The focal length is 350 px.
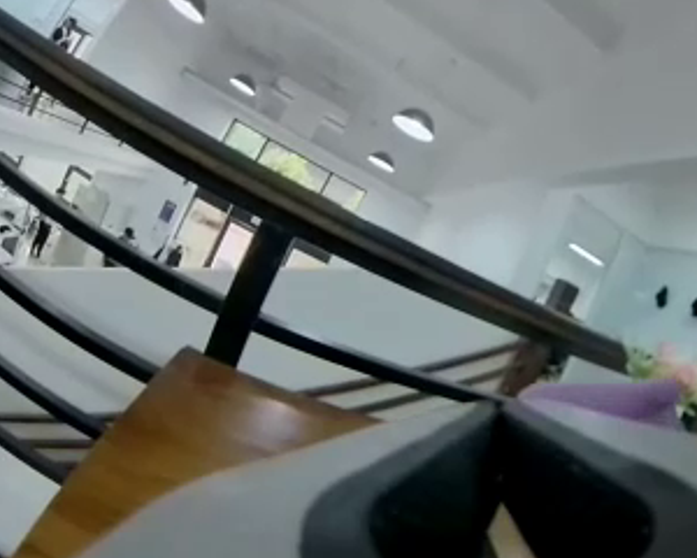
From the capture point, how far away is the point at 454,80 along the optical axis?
4.343 metres

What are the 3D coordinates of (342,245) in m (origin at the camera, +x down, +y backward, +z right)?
(-0.059, -0.636, -0.011)

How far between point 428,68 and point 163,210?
16.724 feet

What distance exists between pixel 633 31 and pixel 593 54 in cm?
54.5

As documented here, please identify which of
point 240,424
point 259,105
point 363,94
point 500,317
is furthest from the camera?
point 259,105

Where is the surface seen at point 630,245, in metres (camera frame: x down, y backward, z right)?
(-0.383, -3.721, 3.786)

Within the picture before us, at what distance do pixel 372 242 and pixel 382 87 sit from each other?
5.442 meters

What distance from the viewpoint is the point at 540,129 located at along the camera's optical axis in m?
3.408

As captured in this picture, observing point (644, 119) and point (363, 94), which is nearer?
point (644, 119)

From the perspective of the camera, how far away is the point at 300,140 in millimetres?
6671

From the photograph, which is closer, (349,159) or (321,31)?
(321,31)

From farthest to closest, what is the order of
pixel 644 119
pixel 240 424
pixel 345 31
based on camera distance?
1. pixel 345 31
2. pixel 644 119
3. pixel 240 424

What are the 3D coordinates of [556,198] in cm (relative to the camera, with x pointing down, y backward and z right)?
(-89.7, -340.1, 230.5)

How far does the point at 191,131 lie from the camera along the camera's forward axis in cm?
57.2

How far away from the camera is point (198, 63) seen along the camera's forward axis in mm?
5801

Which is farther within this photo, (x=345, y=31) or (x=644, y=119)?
(x=345, y=31)

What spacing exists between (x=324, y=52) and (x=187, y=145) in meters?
5.613

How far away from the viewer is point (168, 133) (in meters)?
0.563

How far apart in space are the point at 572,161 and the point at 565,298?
1352 mm

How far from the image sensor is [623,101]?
2.194 meters

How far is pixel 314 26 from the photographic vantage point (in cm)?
468.2

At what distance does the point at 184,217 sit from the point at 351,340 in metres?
5.500

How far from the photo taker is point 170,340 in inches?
83.84
